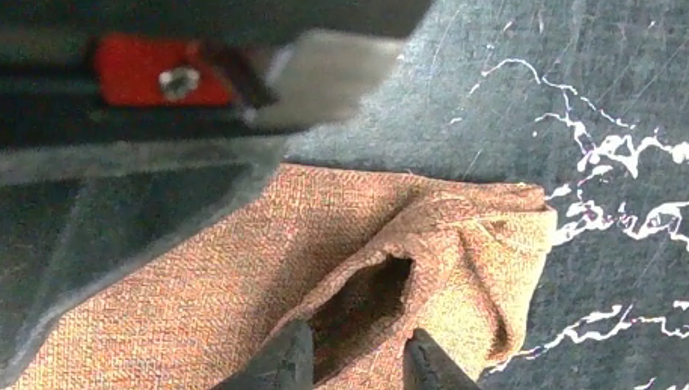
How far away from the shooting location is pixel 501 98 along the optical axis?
0.175m

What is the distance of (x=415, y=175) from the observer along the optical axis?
169 millimetres

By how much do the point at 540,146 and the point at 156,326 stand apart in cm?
11.3

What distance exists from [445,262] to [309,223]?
0.114 feet

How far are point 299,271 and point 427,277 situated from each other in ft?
0.103

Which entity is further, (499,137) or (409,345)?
(499,137)

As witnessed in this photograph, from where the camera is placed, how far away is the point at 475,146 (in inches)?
6.96

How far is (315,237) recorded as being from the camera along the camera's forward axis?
160 millimetres

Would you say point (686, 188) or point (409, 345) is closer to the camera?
point (409, 345)

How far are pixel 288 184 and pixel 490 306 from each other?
2.52 inches

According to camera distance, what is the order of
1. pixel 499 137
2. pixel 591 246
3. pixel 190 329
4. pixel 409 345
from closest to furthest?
pixel 409 345 < pixel 190 329 < pixel 499 137 < pixel 591 246

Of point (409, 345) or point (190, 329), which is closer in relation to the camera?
point (409, 345)

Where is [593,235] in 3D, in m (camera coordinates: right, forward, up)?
(0.077, 0.200, -0.013)

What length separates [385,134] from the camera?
0.548ft

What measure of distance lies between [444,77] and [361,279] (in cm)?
5.5

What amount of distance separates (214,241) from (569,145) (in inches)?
4.09

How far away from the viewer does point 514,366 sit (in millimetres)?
205

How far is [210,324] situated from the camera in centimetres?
15.6

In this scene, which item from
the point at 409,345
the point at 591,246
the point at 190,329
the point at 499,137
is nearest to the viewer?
the point at 409,345

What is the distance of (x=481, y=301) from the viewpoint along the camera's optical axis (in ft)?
0.562

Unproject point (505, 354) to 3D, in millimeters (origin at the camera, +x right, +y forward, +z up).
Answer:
(45, 178, -45)

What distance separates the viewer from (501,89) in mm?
174

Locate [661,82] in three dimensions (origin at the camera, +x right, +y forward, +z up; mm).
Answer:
(93, 191, 33)
